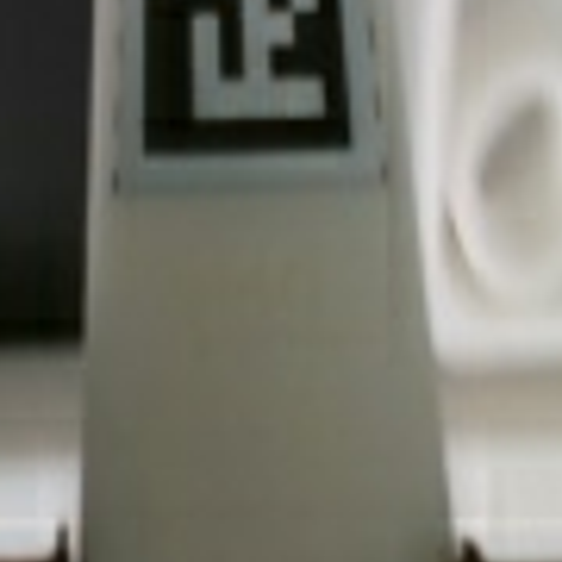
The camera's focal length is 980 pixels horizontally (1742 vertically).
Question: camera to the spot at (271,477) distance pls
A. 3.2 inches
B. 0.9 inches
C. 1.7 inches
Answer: A.

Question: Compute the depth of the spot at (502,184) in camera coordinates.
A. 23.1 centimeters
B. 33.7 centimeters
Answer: A.

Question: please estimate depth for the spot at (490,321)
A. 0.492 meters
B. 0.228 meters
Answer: B.

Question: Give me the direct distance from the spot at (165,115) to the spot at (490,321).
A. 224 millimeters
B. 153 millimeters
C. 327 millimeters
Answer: B.

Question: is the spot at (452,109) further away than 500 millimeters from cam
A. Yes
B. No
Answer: B.

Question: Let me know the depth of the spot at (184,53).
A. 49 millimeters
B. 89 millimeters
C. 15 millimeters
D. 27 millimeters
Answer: B.

